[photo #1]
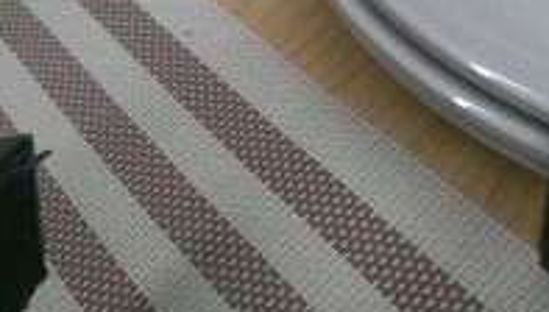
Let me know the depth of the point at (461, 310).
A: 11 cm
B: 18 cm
A: 11 cm
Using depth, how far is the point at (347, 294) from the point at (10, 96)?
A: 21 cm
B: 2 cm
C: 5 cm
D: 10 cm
D: 10 cm
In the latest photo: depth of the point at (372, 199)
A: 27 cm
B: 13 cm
B: 13 cm
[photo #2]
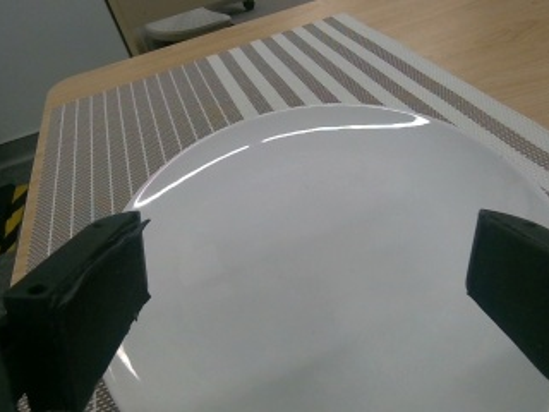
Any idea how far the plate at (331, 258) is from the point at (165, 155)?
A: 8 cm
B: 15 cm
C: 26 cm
B: 15 cm
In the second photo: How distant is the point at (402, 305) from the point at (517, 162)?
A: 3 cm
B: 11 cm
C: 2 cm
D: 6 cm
B: 11 cm
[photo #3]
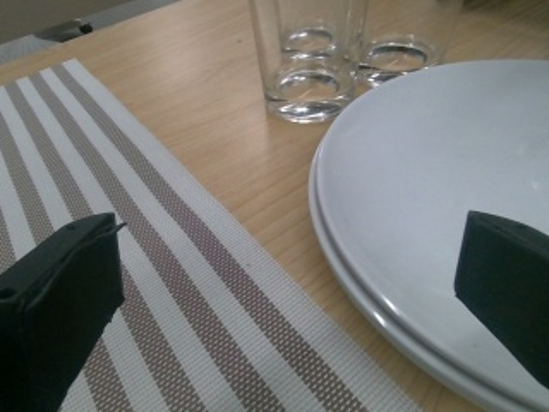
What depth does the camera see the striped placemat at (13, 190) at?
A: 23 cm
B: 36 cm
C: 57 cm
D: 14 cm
A: 23 cm
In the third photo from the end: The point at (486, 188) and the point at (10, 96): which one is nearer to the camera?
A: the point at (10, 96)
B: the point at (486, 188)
B: the point at (486, 188)
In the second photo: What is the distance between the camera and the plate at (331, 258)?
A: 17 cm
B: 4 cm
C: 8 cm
A: 17 cm
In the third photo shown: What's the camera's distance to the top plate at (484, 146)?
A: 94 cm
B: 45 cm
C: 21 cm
C: 21 cm
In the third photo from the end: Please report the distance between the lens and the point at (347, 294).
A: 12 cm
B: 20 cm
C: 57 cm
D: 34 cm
A: 12 cm
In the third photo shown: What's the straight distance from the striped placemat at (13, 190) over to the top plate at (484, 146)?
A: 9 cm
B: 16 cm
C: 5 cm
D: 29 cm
D: 29 cm
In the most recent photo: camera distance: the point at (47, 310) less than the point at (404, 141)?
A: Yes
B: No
A: Yes
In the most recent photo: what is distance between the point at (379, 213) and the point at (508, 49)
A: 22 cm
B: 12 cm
A: 22 cm
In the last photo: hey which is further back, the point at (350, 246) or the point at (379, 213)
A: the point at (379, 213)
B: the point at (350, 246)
A: the point at (379, 213)
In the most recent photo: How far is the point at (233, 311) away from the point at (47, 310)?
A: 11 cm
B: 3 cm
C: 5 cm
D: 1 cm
A: 11 cm
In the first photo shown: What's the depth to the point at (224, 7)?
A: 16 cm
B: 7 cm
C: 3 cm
A: 16 cm
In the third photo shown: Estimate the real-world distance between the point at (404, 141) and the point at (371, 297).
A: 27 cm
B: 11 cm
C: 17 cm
B: 11 cm
